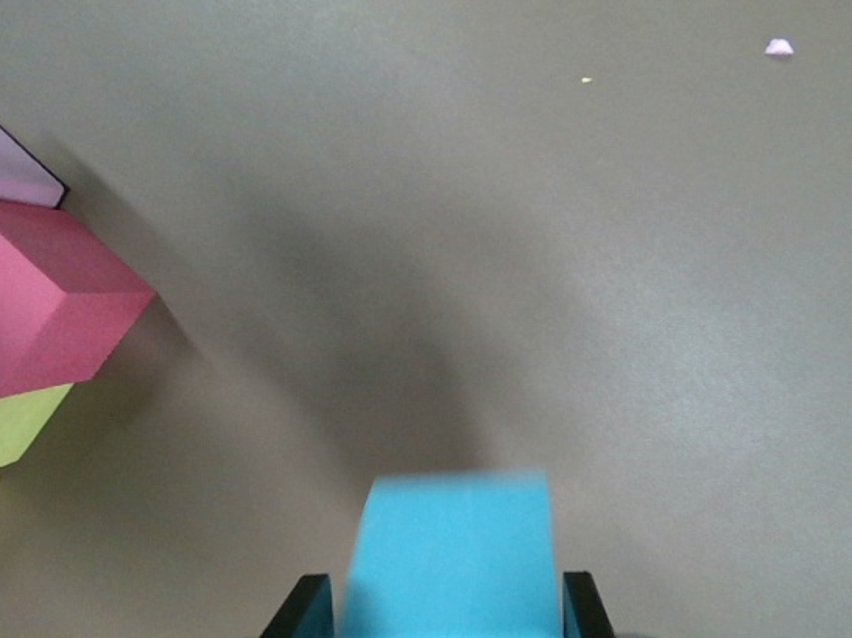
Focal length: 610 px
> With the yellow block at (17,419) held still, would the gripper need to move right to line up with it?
no
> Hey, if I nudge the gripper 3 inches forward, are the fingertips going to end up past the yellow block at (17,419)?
no
